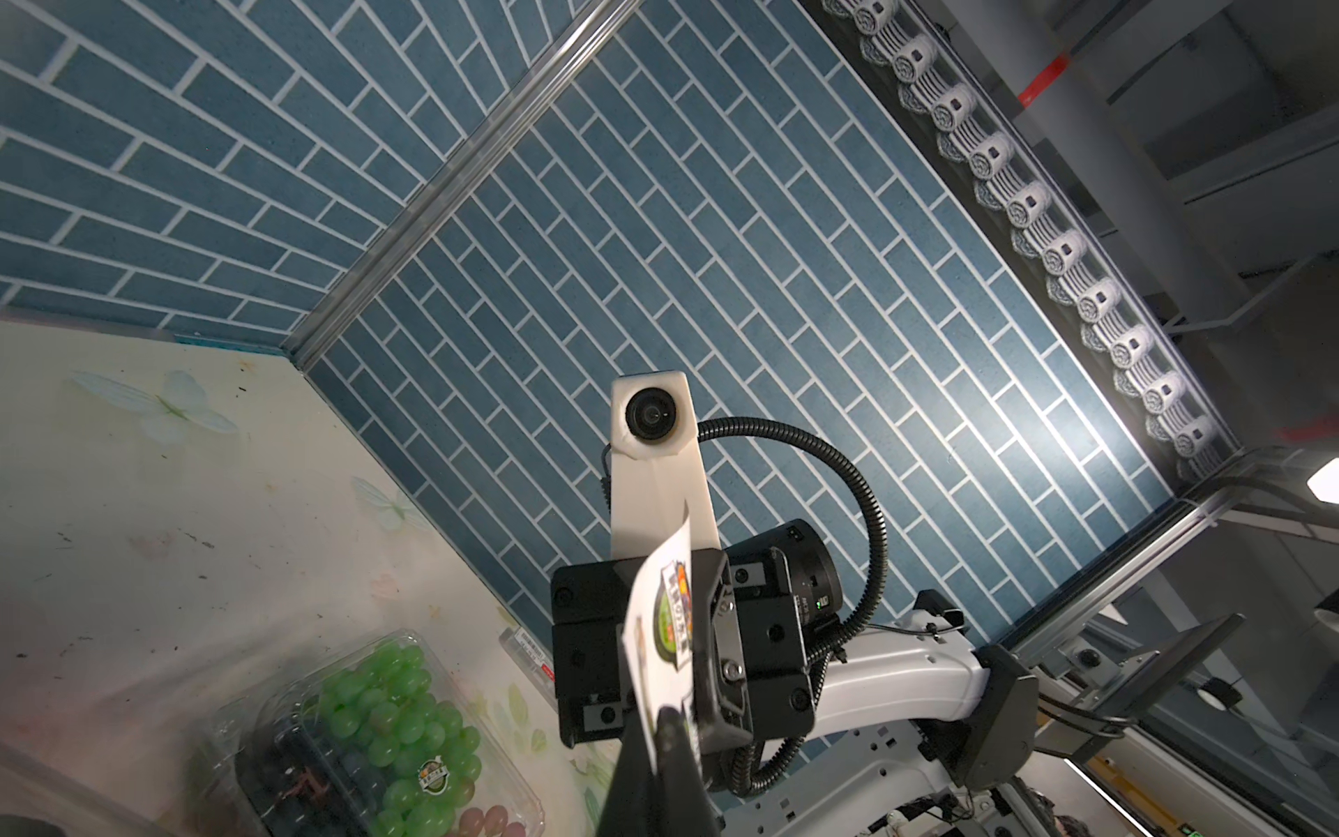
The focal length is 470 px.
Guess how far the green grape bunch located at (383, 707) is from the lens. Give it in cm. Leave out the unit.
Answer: 32.2
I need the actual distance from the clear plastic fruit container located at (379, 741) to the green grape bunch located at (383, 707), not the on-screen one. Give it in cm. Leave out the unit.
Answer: 2.0
